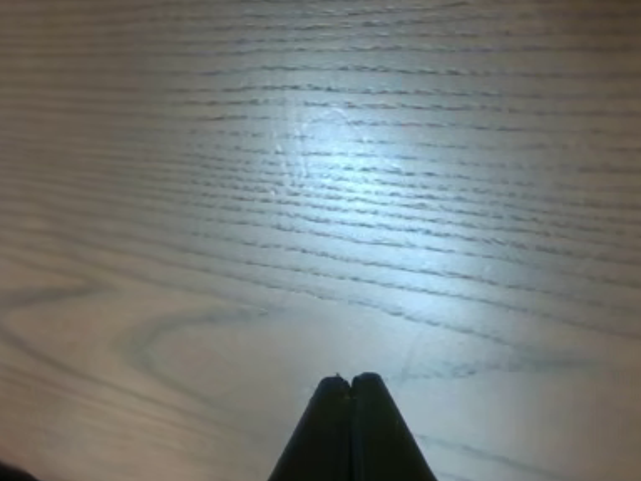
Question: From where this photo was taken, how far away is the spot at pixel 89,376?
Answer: 29.3 centimetres

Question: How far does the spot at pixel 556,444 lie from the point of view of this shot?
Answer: 20.6 centimetres

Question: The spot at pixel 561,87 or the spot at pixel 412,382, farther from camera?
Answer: the spot at pixel 412,382

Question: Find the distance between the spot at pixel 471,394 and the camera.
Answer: 20.6 centimetres

